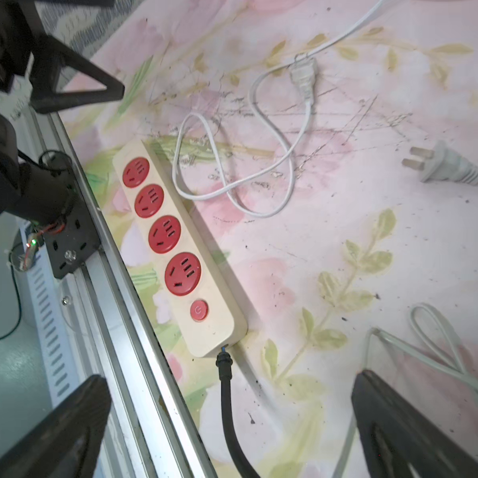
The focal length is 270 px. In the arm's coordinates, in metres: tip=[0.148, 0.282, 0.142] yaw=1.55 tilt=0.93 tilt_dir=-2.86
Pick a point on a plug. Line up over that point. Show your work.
Plug: at (442, 165)
Going straight down, the gripper lands at: (291, 371)
Error right in the image ≈ 0.126 m
Error up in the image ≈ 0.132 m
Image right, in the arm's axes = (cos(yaw), sin(yaw)) = (cos(1.55), sin(1.55)) = (0.021, 1.000)
Image up, in the arm's axes = (-sin(yaw), cos(yaw)) = (-1.000, 0.021)
Move = error right · image right + error up · image up = 0.126 · (0.021, 1.000) + 0.132 · (-1.000, 0.021) = (-0.129, 0.129) m
New position = tip + move = (0.148, 0.282) + (-0.129, 0.129) = (0.019, 0.411) m
Distance to move = √((-0.129)² + 0.129²) = 0.182 m
Lined up before moving (within 0.02 m)? 0.182 ≥ 0.02, so no
